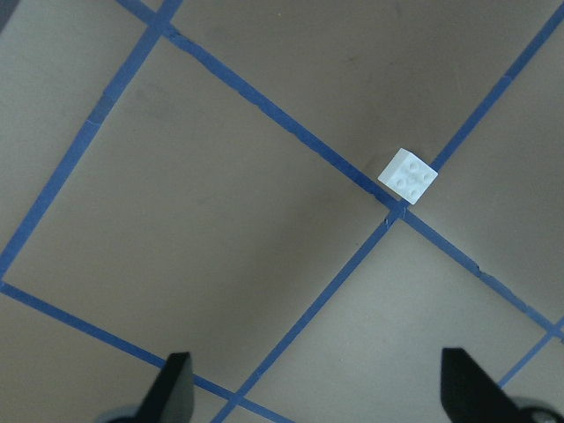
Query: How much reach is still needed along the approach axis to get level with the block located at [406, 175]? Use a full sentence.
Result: Projected onto the approach axis, the distance from the fingertips to the block located at [406, 175] comes to 0.173 metres.
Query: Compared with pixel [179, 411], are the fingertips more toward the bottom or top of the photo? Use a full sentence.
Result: The fingertips are closer to the top edge than pixel [179, 411].
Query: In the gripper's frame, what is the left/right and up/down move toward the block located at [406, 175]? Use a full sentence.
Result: To center the block located at [406, 175] on the tool axis, the gripper moves 0.085 metres right and 0.067 metres up.
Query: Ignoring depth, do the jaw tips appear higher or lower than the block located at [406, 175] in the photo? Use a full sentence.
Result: The jaw tips are lower in the photo.
